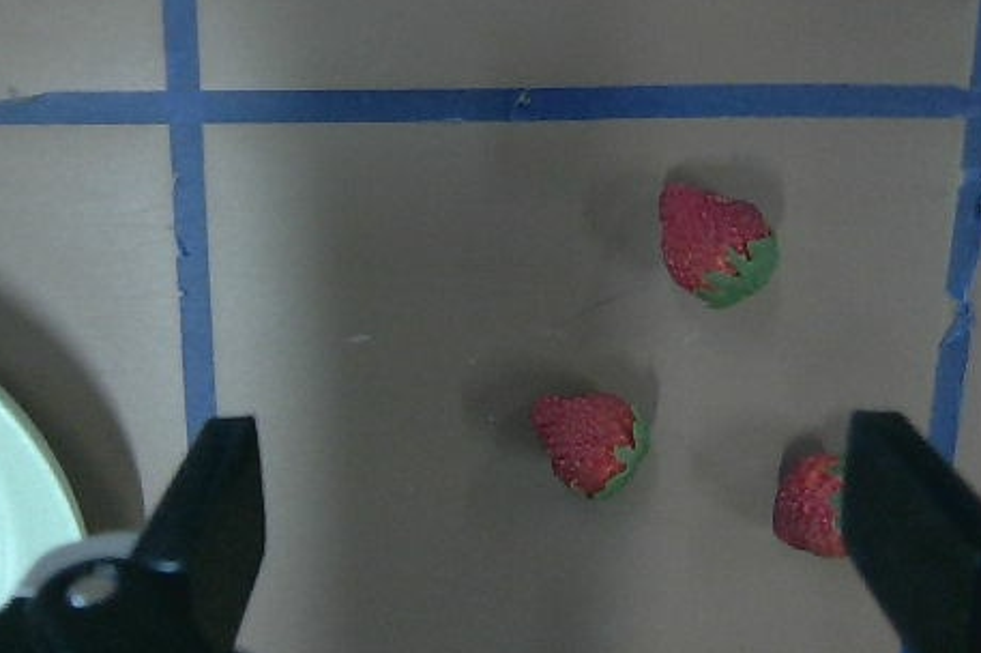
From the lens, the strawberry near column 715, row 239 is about twenty-eight centimetres away.
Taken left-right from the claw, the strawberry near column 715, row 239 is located five centimetres to the right.
